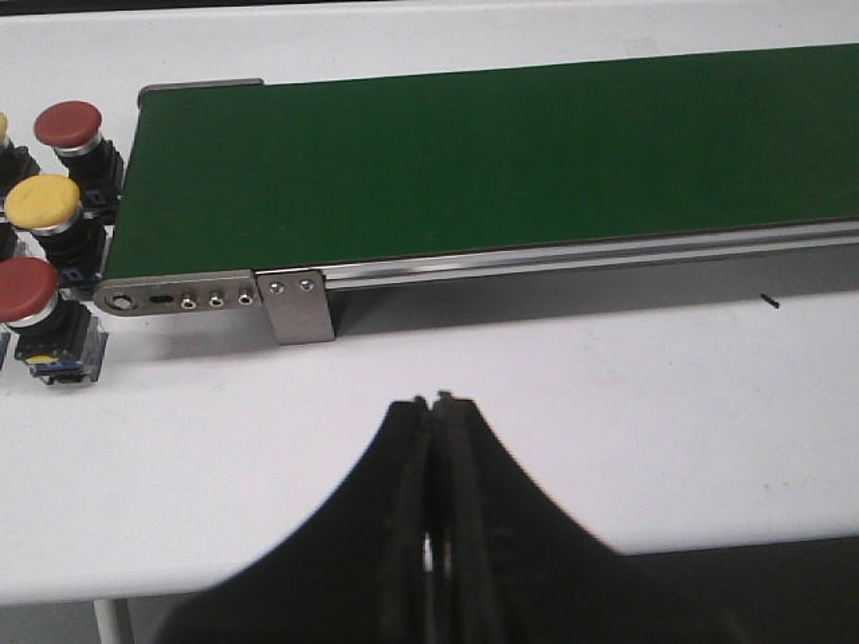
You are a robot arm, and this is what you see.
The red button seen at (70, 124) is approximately 0.037 m in width.
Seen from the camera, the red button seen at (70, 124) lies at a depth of 0.397 m.
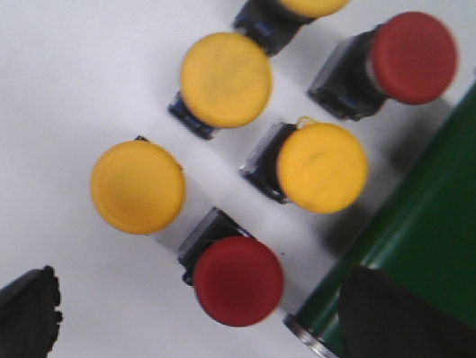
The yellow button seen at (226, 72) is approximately 0.037 m in width.
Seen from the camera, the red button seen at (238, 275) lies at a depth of 0.185 m.
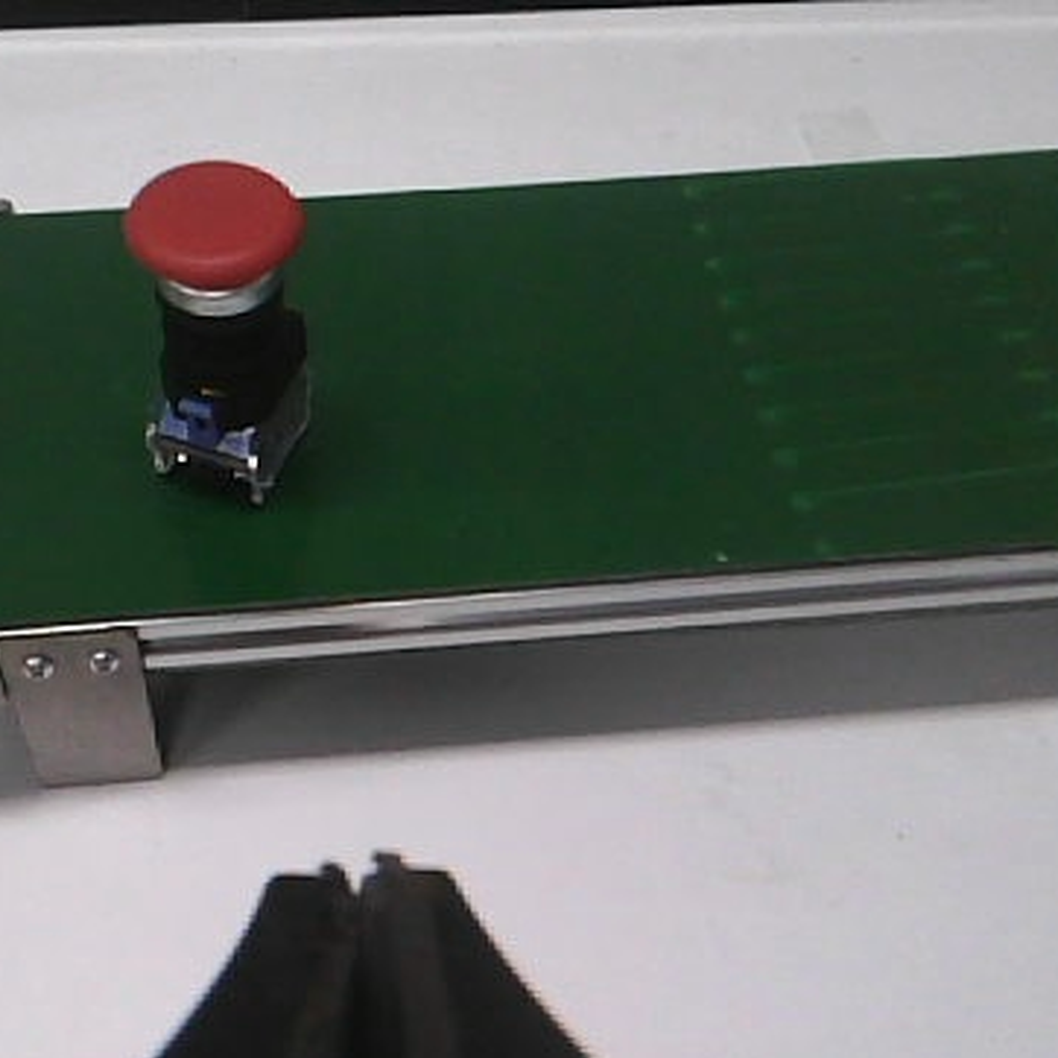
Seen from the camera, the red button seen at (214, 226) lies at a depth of 0.314 m.
